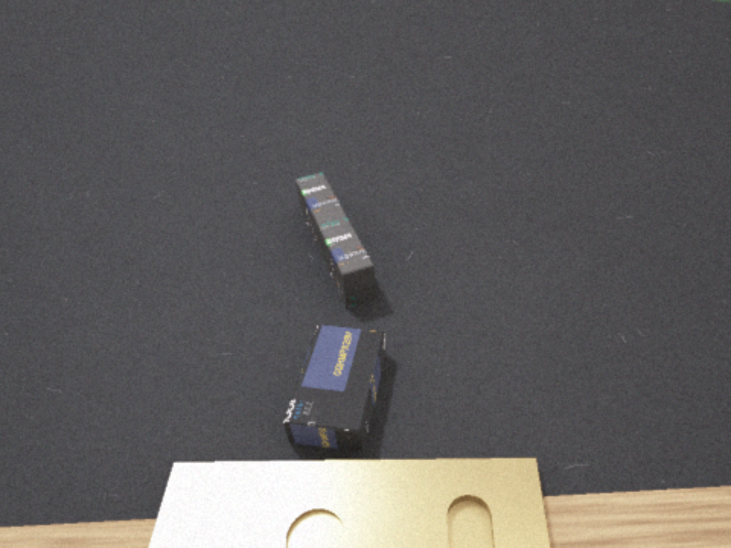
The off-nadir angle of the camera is 46°.
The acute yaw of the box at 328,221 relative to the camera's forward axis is 16°.
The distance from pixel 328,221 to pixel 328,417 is 142 mm.
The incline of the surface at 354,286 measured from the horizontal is 90°.
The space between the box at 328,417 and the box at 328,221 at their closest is 31 mm.
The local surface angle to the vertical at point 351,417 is 90°.
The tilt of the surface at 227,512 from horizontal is 0°.
